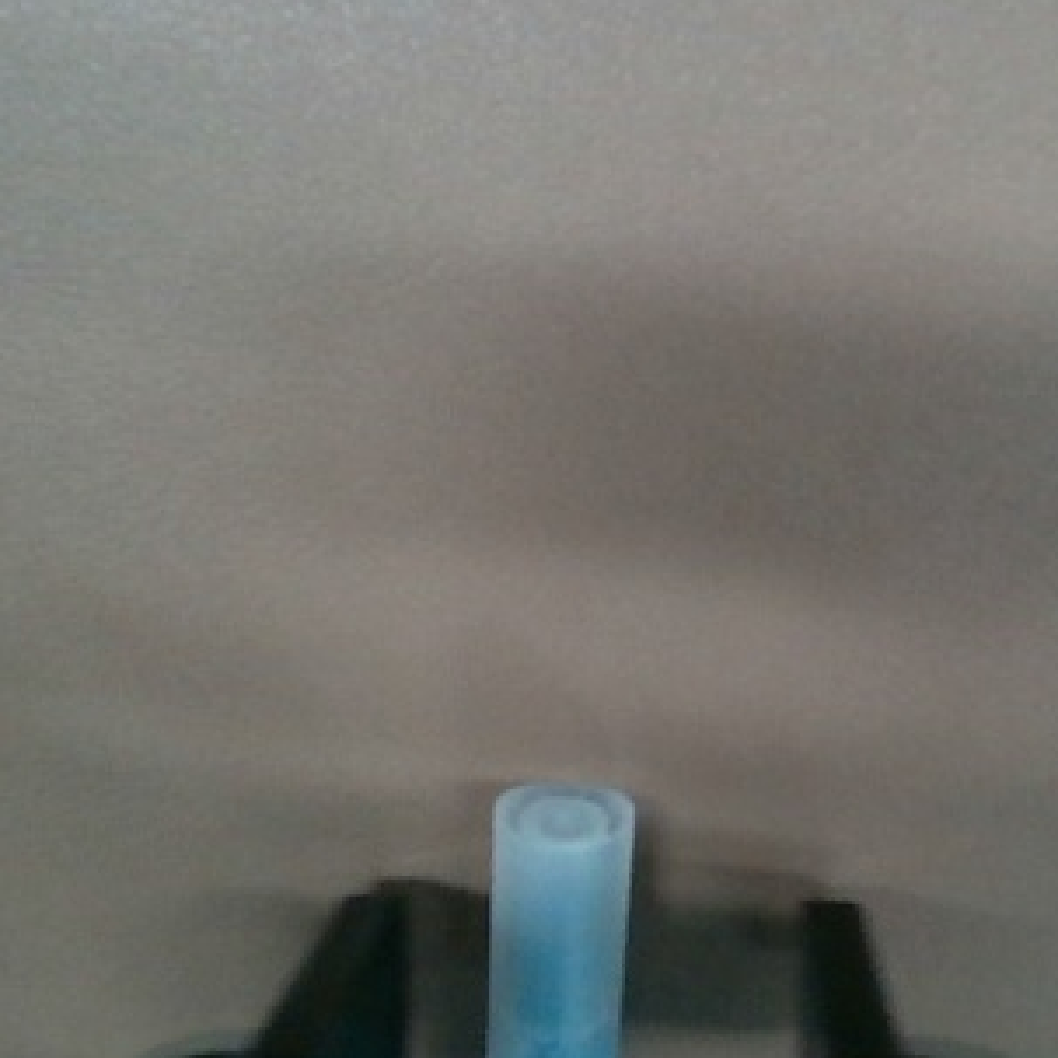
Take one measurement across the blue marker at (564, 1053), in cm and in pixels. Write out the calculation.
Physical size ≈ 1.5 cm
Edge pixels: (488, 1051), (621, 1055)
Size in the image = sqrt((621 - 488)^2 + (1055 - 1051)^2) = 133 px
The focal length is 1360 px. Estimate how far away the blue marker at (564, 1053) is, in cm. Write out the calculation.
Depth = focal length * physical size / size in the image = 1360 * 1.5 / 133 = 15.3 cm
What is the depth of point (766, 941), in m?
0.161
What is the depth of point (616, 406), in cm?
14.3
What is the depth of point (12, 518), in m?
0.146
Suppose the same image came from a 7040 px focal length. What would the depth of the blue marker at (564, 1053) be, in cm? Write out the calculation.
Depth = focal length * physical size / size in the image = 7040 * 1.5 / 133 = 79.4 cm
